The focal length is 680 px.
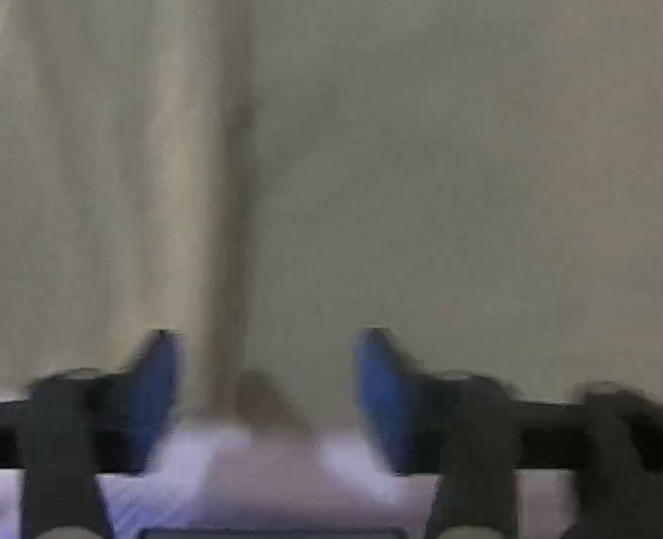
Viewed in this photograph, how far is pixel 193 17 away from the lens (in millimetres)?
244

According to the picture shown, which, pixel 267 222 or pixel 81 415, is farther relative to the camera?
pixel 267 222

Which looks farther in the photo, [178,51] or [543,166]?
[178,51]

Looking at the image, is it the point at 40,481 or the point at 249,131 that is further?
the point at 249,131

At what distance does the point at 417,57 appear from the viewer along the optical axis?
0.710 feet

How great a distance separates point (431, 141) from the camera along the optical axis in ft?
0.680

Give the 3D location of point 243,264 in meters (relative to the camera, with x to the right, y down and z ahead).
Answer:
(-0.027, -0.001, 0.208)

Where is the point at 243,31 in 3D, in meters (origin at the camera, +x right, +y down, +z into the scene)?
(-0.032, -0.086, 0.237)

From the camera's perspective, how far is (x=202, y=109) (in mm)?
227

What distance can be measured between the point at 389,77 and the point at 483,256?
68 millimetres

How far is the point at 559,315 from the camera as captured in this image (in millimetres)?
183

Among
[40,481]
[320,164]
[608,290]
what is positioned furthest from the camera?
[320,164]

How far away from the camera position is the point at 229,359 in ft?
0.647

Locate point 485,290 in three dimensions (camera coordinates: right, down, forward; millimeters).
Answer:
(43, 6, 190)

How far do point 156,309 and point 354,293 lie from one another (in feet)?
0.198

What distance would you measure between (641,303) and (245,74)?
5.92 inches

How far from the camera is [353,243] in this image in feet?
0.669

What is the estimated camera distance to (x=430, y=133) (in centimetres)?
20.8

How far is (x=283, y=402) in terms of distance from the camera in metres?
0.191

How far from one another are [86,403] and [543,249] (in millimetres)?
140

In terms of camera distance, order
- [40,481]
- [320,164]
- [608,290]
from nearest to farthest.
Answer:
[40,481] < [608,290] < [320,164]

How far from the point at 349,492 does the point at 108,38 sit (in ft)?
0.631

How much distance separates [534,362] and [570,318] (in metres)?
0.016
